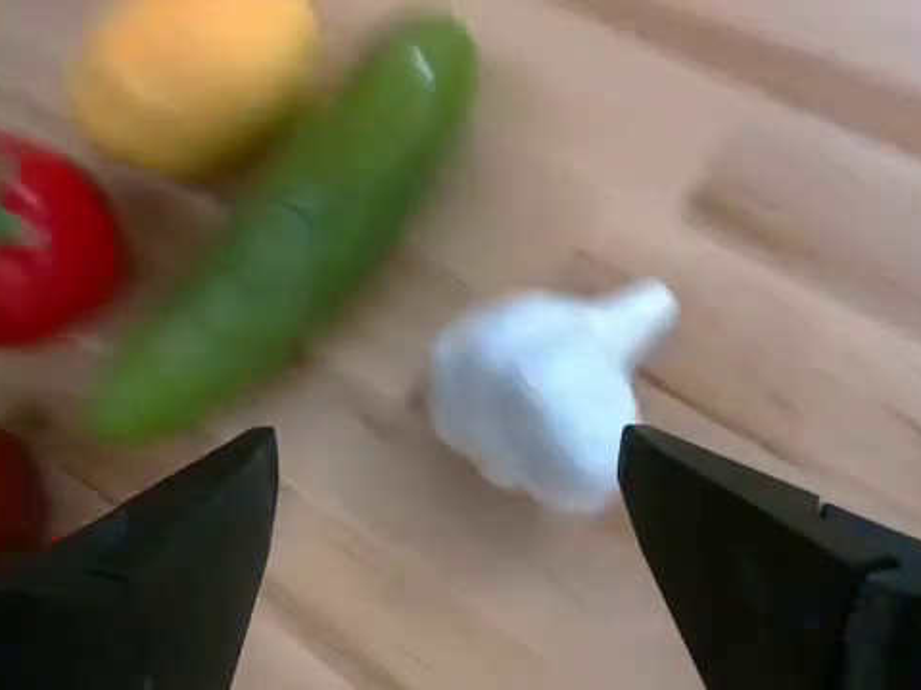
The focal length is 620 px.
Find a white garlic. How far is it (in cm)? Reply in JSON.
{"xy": [543, 393], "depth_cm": 15.1}
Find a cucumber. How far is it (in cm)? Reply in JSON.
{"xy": [284, 219], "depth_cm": 17.8}
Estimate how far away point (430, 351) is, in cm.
20.6
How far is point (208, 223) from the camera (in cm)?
22.6
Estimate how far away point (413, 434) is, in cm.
20.6
